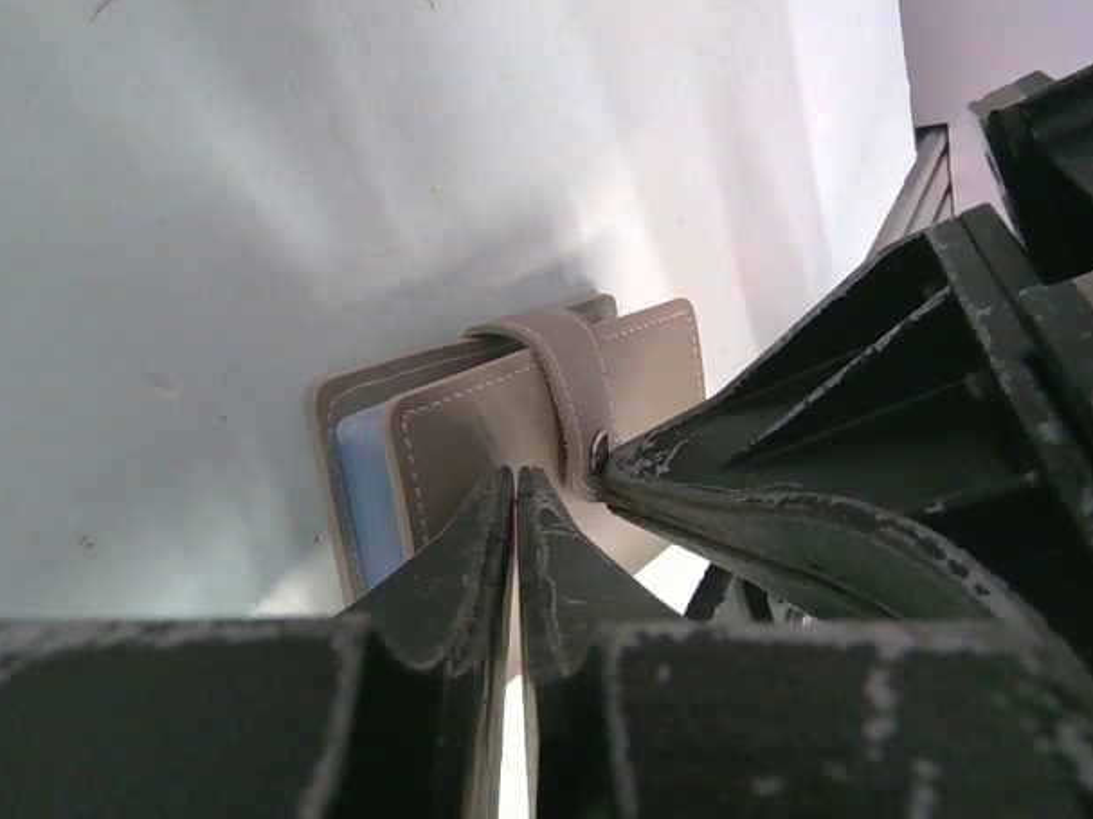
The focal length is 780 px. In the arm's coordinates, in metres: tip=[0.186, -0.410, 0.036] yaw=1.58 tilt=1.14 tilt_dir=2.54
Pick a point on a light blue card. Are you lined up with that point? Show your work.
Light blue card: pixel (362, 476)
Going straight down, the gripper lands at: (510, 481)
Error right in the picture ≈ -0.024 m
Error up in the picture ≈ 0.002 m
Picture right, in the arm's axes = (cos(yaw), sin(yaw)) = (cos(1.58), sin(1.58)) = (-0.009, 1.000)
Picture up, in the arm's axes = (-sin(yaw), cos(yaw)) = (-1.000, -0.009)
Move = error right × picture right + error up × picture up = -0.024 × (-0.009, 1.000) + 0.002 × (-1.000, -0.009) = (-0.002, -0.024) m
Goal = tip + move = (0.186, -0.410) + (-0.002, -0.024) = (0.184, -0.434) m
Distance to move = √((-0.002)² + (-0.024)²) = 0.024 m
Lined up (within 0.02 m)? 0.024 ≥ 0.02, so no
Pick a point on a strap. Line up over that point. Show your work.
Strap: pixel (571, 369)
Going straight down, the gripper lands at: (510, 481)
Error right in the picture ≈ 0.019 m
Error up in the picture ≈ 0.021 m
Picture right, in the arm's axes = (cos(yaw), sin(yaw)) = (cos(1.58), sin(1.58)) = (-0.009, 1.000)
Picture up, in the arm's axes = (-sin(yaw), cos(yaw)) = (-1.000, -0.009)
Move = error right × picture right + error up × picture up = 0.019 × (-0.009, 1.000) + 0.021 × (-1.000, -0.009) = (-0.021, 0.019) m
Goal = tip + move = (0.186, -0.410) + (-0.021, 0.019) = (0.165, -0.391) m
Distance to move = √((-0.021)² + 0.019²) = 0.028 m
Already lined up (within 0.02 m)? 0.028 ≥ 0.02, so no
